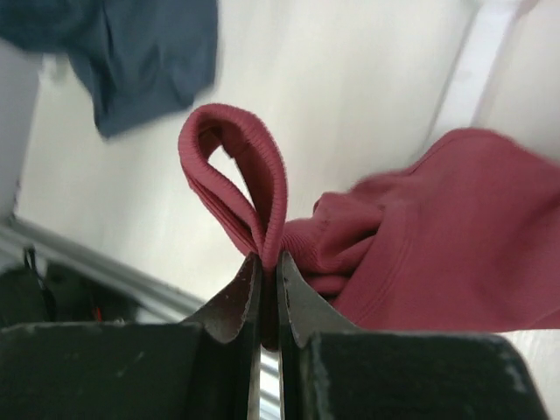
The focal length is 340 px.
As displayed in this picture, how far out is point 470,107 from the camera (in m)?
0.299

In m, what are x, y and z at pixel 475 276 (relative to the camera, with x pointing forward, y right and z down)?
(0.236, 0.136, 0.044)

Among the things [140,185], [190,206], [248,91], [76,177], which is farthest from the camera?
[76,177]

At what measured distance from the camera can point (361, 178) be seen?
13.93 inches

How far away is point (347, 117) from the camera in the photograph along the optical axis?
0.363 m

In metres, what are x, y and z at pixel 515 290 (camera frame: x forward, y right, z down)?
(0.229, 0.159, 0.052)

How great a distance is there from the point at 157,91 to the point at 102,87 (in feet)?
0.314

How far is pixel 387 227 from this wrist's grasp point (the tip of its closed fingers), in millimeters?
110

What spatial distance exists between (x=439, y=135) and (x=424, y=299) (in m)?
0.158

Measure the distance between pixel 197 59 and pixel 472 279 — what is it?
38.8 centimetres

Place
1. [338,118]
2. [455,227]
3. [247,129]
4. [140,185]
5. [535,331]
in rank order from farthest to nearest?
[140,185]
[338,118]
[535,331]
[455,227]
[247,129]

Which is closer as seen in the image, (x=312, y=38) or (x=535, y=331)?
(x=535, y=331)

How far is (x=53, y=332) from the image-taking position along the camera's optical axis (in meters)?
0.034

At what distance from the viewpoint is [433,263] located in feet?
0.759

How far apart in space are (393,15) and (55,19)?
422 millimetres

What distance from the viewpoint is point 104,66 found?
19.08 inches

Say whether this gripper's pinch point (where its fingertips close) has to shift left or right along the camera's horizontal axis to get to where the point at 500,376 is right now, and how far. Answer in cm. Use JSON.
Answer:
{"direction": "right", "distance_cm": 2.4}

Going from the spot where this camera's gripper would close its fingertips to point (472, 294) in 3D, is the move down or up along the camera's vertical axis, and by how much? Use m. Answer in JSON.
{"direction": "down", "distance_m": 0.036}

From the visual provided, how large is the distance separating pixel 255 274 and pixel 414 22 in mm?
340

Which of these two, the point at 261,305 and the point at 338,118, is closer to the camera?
the point at 261,305

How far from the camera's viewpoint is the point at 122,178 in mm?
497

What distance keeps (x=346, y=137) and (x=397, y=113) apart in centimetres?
5.6

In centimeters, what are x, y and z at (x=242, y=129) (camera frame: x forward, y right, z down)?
(11.9, -1.3, -2.9)

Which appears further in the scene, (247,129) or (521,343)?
(521,343)

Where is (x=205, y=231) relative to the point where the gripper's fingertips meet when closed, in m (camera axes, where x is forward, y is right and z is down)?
(0.282, -0.090, 0.003)

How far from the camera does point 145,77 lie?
47.0cm

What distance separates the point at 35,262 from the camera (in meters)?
0.550
